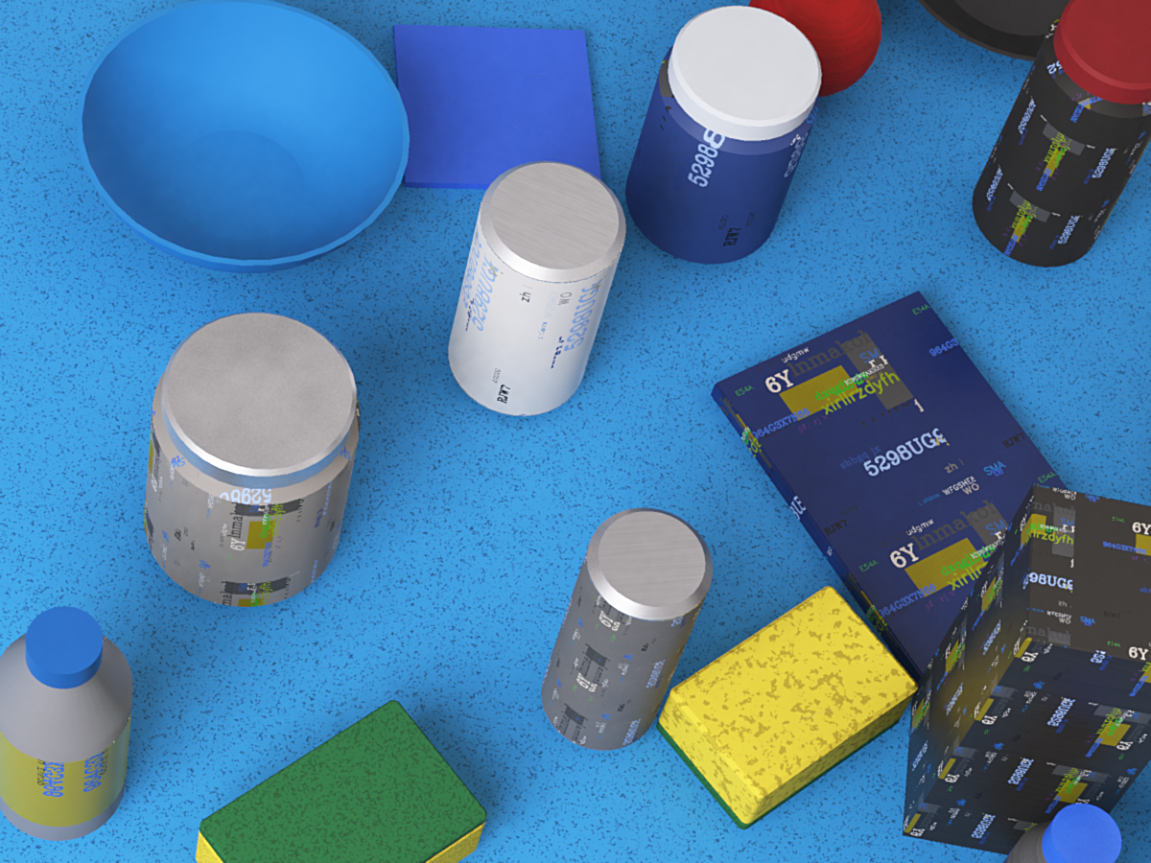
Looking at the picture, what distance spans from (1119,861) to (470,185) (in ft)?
1.487

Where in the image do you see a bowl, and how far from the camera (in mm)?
(242,134), 1471 mm

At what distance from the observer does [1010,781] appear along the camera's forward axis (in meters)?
1.277

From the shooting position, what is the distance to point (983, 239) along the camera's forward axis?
4.977ft

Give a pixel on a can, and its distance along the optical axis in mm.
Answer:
(535, 287), 1321 mm

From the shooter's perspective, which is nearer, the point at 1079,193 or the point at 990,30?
the point at 1079,193

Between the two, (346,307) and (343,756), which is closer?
(343,756)

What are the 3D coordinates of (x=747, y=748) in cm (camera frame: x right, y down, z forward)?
(7.5, 13.8, 130.3)

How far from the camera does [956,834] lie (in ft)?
4.352

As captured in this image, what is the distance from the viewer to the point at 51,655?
116.8 centimetres

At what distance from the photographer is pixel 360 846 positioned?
1251mm

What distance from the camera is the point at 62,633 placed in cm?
117.4

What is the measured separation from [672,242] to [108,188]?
274 millimetres

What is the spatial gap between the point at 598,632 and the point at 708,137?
0.894 feet

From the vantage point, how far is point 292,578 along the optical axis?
4.347 ft

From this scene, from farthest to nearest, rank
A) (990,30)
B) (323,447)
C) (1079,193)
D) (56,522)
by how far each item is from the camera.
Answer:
(990,30)
(1079,193)
(56,522)
(323,447)

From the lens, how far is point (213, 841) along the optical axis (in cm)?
124.1

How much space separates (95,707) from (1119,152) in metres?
0.565

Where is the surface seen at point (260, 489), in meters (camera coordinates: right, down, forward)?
(-0.132, 0.024, 1.255)
